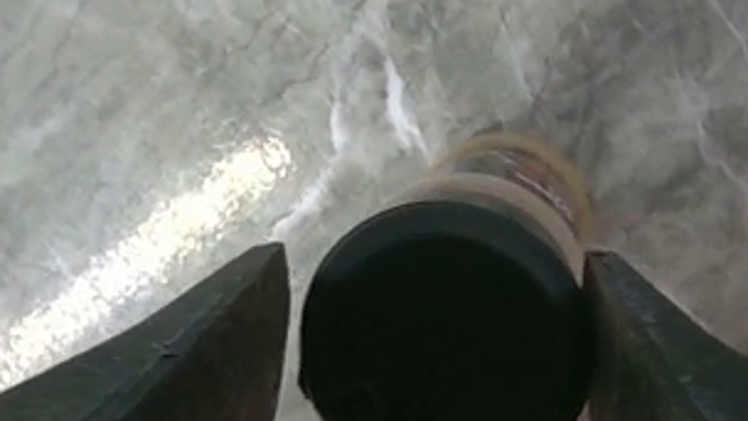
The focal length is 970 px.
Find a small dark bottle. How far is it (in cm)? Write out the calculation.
Pixel: (449, 353)
Edge pixels: (303, 311), (581, 311)
Apparent span = 581 - 303 = 278 px
Actual span: about 3.8 cm
Distance = focal length * actual span / apparent span = 970 * 3.8 / 278 = 13.3 cm
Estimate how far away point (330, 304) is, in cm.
13.1
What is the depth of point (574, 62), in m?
0.228
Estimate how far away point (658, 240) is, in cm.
23.2
